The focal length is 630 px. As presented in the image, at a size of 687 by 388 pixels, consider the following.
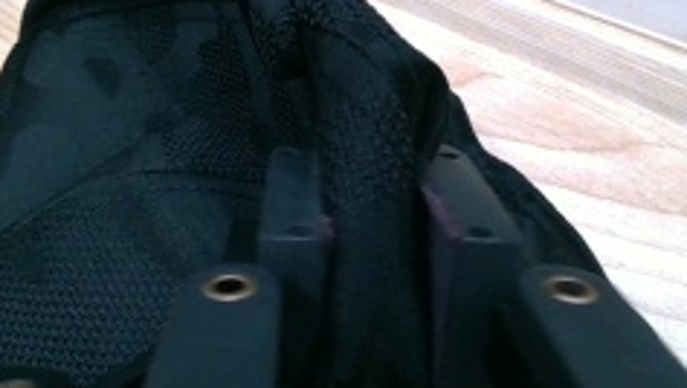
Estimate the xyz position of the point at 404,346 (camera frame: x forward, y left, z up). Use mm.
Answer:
(83, -8, -20)

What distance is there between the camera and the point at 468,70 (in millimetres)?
216

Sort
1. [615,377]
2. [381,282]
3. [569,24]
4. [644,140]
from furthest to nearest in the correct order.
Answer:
1. [569,24]
2. [644,140]
3. [381,282]
4. [615,377]

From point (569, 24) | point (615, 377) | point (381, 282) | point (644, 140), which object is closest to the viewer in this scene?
point (615, 377)

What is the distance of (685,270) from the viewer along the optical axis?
173 millimetres

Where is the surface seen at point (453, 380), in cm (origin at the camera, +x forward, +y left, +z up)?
(8.2, -1.4, -2.4)

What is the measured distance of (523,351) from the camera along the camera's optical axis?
68 millimetres

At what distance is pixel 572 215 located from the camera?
0.604 ft

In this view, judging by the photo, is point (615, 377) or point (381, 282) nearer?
point (615, 377)

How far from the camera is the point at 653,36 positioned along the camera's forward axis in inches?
8.42

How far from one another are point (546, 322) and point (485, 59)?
16.4cm

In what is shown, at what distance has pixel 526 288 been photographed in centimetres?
7.4

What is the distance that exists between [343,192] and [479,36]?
0.152 meters

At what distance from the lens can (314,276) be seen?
7.9cm

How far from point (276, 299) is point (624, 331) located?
36 millimetres

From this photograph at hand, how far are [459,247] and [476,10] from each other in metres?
0.173

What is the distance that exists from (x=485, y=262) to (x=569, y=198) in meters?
0.120

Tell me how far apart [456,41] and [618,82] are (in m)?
0.055

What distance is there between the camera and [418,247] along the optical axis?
89 mm

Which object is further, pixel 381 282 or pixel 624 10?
pixel 624 10

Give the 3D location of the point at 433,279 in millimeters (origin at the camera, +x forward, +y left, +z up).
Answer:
(85, -12, -11)

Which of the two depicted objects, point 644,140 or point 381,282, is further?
point 644,140

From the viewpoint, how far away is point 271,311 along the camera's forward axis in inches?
2.70
